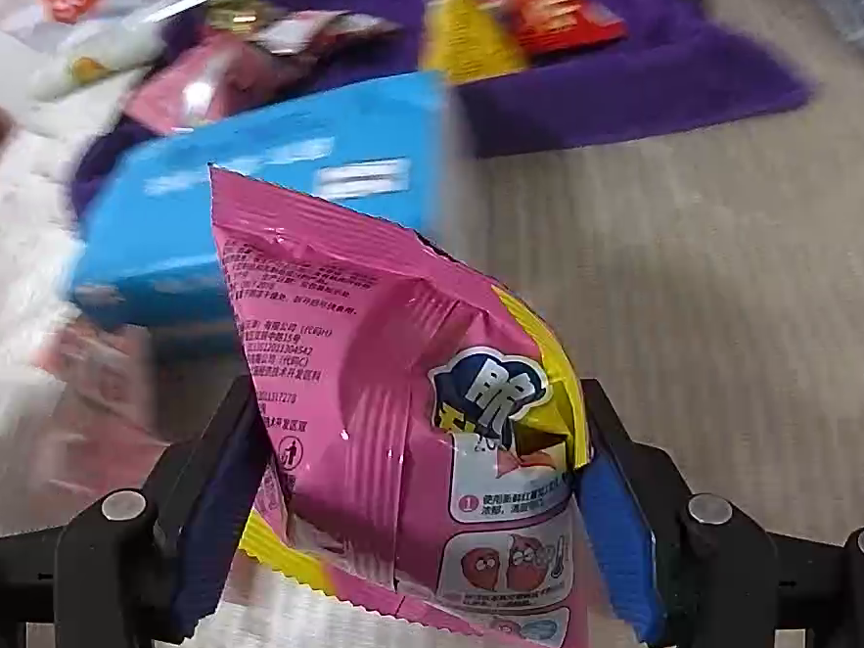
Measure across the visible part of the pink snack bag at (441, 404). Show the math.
Real span: about 5.5 cm
Edges: (268, 435), (578, 380)
Apparent span = sqrt((578 - 268)^2 + (435 - 380)^2) = 315 px
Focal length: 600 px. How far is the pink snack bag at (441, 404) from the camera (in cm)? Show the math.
Distance from the camera = focal length * real span / apparent span = 600 * 5.5 / 315 = 10.5 cm
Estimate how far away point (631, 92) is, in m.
0.23
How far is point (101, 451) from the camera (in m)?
0.19
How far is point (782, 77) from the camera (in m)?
0.23
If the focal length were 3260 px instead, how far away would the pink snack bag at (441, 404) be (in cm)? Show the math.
Distance from the camera = focal length * real span / apparent span = 3260 * 5.5 / 315 = 56.9 cm
